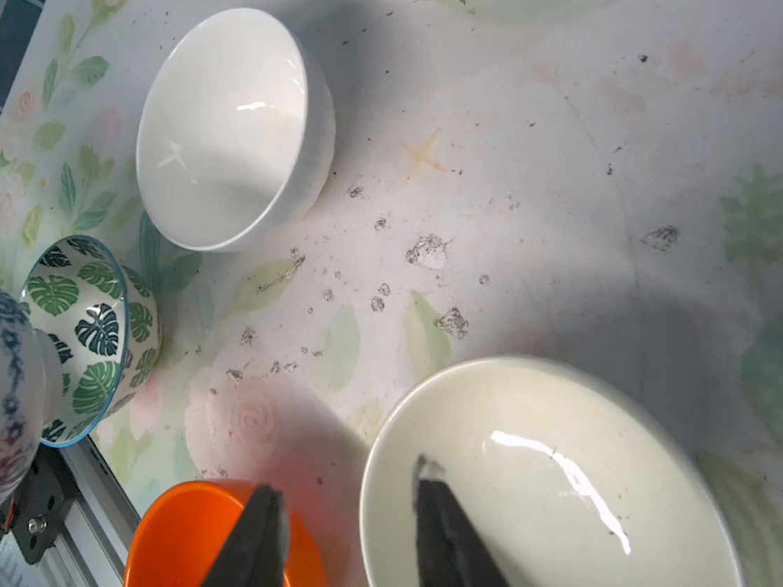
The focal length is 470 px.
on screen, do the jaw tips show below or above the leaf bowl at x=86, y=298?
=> Below
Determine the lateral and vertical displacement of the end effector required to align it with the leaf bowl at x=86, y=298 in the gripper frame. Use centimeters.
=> Left: 17.5 cm; down: 9.8 cm
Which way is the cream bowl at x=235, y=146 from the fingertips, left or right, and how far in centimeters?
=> Left: 6.4 cm
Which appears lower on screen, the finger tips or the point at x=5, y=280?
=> The finger tips
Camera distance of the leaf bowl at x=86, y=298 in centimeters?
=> Roughly 32.9 cm
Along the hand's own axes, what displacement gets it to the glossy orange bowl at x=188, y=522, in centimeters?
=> Left: 7.8 cm; down: 15.2 cm; forward: 9.6 cm
